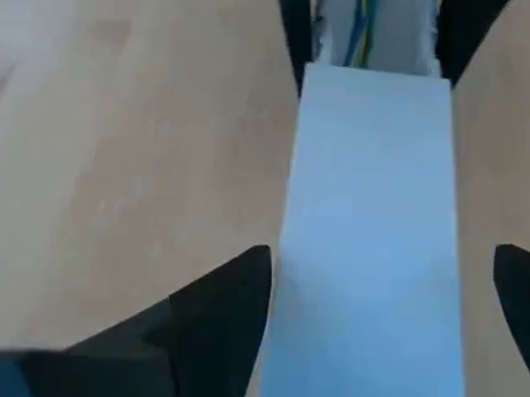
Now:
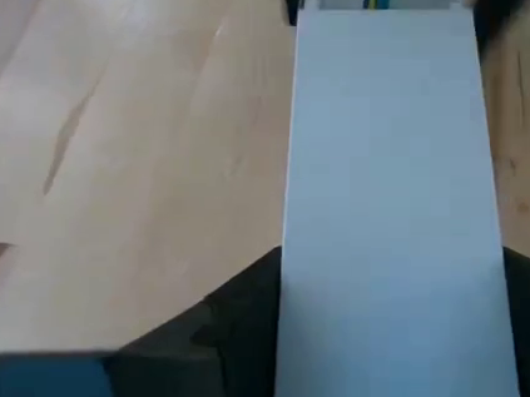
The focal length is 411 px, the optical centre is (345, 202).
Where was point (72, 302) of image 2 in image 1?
[6, 248]
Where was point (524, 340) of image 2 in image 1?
on the gripper
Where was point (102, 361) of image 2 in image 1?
on the gripper
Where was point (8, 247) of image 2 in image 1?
out of view
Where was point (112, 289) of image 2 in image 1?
[47, 234]
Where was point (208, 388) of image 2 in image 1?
on the gripper
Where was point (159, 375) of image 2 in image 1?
on the gripper
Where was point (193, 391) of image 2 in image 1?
on the gripper
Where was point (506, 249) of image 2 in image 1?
on the gripper
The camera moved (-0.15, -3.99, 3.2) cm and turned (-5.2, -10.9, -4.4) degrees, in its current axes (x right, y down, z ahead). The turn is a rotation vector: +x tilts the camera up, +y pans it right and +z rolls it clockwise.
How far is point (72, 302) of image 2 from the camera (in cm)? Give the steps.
Same point in image 1: (6, 248)
Lens distortion: small
With the camera's turn undone = (6, 248) rotated by (5.2, 10.9, 4.4) degrees = (121, 187)
Shift in y = 187 - 302 = -115 px
Pixels from centre = 187 - 202 = -15 px
Depth = (focal length · move down - pixels from centre · move ahead) / shift = (411 · (-3.99) - (-15) · 3.2) / (-115) = (-1639.89 - (-48)) / (-115) = -1591.89 / (-115) = 13.8 cm
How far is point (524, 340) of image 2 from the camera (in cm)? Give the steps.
Same point in image 1: it moves with the camera, so can't triangulate
Depth ≈ 8.6 cm
